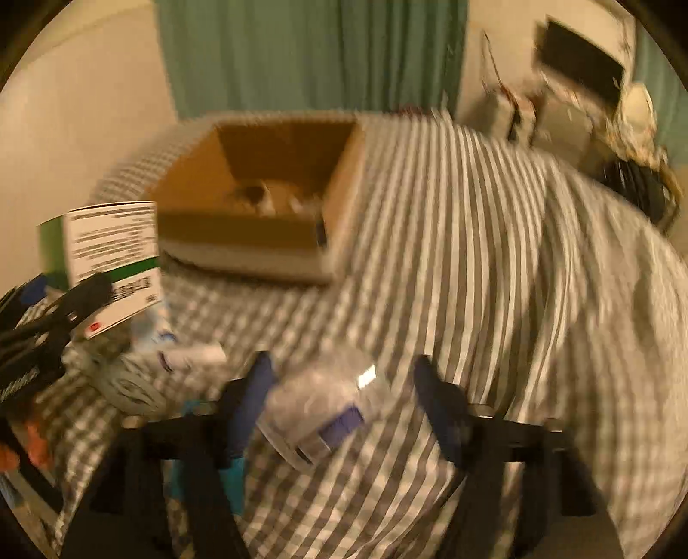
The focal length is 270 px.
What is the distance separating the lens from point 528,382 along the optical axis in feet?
0.542

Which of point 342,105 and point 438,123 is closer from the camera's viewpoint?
point 438,123

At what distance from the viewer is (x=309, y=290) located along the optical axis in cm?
26.7

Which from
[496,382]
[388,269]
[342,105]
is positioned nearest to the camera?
[496,382]

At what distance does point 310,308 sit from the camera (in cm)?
25.5

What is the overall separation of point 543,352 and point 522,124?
160.5cm

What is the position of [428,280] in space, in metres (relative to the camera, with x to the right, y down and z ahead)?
(0.085, -0.008, 0.257)

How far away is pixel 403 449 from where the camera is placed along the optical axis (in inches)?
6.46

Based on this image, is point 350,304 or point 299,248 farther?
point 350,304

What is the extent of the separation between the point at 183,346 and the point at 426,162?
1.345ft

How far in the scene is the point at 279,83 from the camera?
3.215 ft

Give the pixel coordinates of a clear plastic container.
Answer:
(322, 408)

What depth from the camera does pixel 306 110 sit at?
1282 millimetres

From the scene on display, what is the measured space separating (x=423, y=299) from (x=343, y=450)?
0.504 feet

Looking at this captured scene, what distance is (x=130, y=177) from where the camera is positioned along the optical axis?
14.67 inches

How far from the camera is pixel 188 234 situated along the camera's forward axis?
0.714 feet

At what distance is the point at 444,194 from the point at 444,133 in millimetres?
190

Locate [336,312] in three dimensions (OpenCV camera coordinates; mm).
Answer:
(-6, 23, 249)
